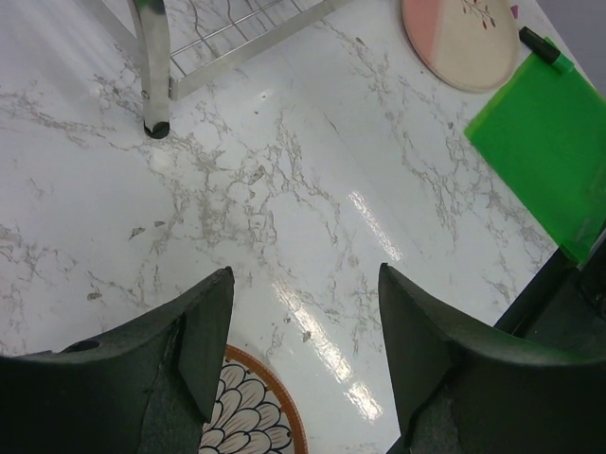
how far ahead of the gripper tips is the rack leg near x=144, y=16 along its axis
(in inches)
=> The rack leg near x=144, y=16 lies ahead of the gripper tips, along the gripper axis, by 6.3in.
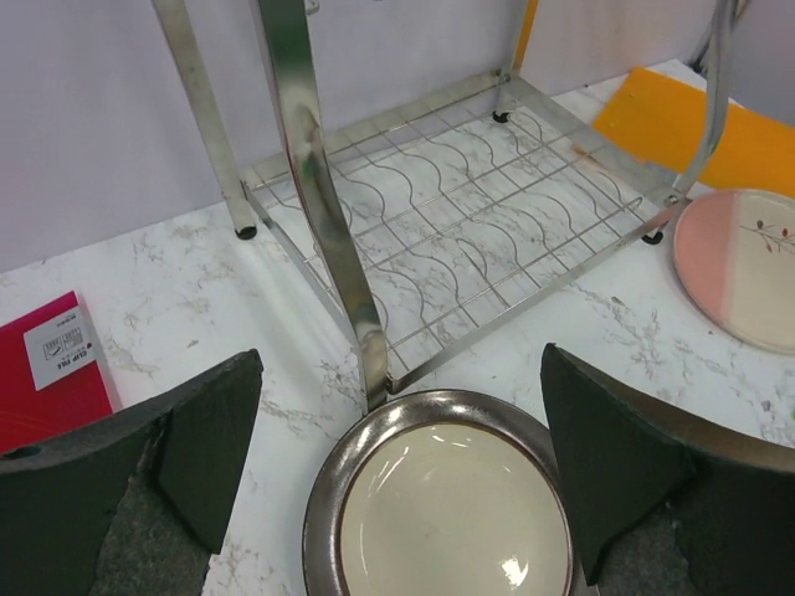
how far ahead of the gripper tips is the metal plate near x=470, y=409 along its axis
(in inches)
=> The metal plate near x=470, y=409 lies ahead of the gripper tips, along the gripper axis, by 4.3in.
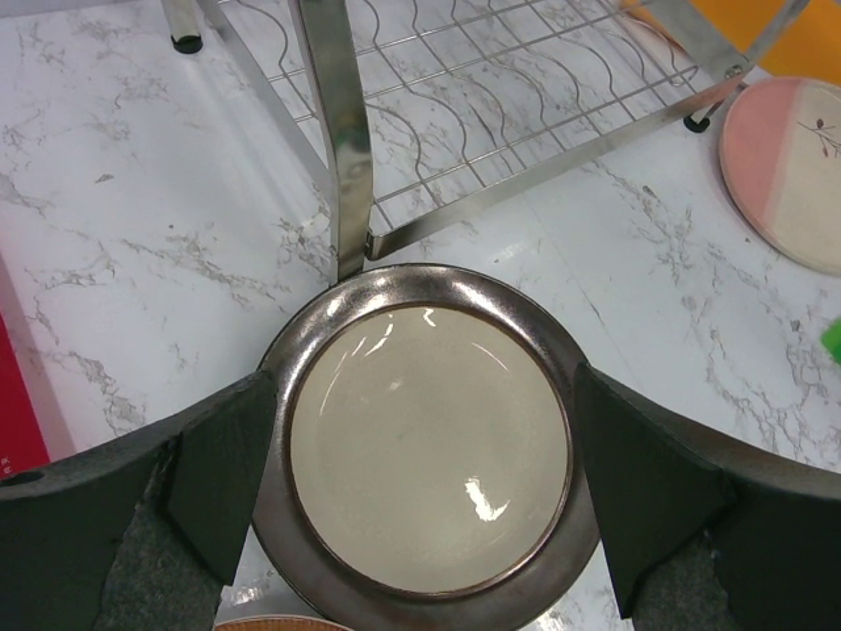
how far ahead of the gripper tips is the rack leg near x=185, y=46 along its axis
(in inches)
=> The rack leg near x=185, y=46 lies ahead of the gripper tips, along the gripper axis, by 14.0in.
